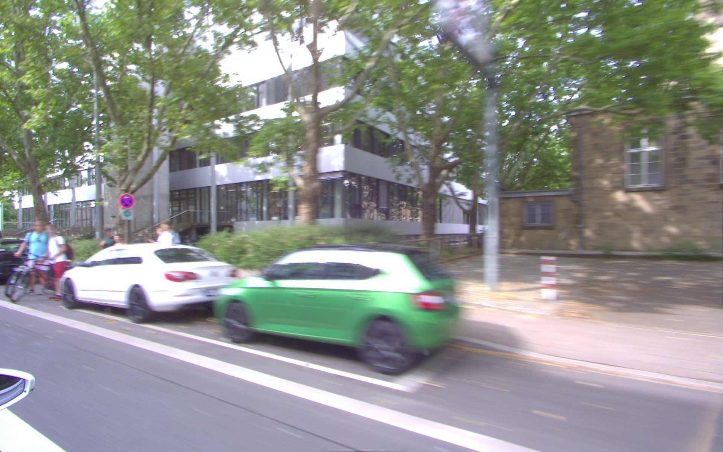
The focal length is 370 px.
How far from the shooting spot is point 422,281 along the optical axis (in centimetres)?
427

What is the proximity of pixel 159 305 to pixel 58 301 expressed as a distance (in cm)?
444

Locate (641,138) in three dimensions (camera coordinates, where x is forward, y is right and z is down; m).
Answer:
(16.31, 12.32, -4.00)

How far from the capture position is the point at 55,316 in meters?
7.26

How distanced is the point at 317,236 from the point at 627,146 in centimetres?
1765

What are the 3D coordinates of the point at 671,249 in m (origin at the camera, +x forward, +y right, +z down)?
(17.76, 14.86, 0.77)

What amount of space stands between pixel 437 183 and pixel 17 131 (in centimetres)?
2853

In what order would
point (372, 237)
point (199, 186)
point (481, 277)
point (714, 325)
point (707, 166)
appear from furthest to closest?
point (199, 186)
point (707, 166)
point (481, 277)
point (372, 237)
point (714, 325)

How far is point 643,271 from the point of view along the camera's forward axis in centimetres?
1285

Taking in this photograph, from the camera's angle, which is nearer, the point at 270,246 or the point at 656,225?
the point at 270,246

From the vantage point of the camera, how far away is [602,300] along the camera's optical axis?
26.3 ft

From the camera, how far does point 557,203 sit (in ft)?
66.8

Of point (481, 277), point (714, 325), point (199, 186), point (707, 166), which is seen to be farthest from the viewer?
point (199, 186)

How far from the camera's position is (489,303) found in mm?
7649

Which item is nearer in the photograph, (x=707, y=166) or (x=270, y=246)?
(x=270, y=246)

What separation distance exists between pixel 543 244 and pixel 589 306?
14.4m

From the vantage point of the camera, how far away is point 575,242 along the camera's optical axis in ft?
65.4

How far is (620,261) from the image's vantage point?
16.9 metres

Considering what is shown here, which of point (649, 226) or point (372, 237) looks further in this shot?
point (649, 226)

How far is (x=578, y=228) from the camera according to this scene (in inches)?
781

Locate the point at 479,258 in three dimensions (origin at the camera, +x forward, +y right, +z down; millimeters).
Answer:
(17215, 5462, 1160)

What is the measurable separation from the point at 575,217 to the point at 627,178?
2.91 meters

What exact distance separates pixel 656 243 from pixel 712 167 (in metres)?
3.94
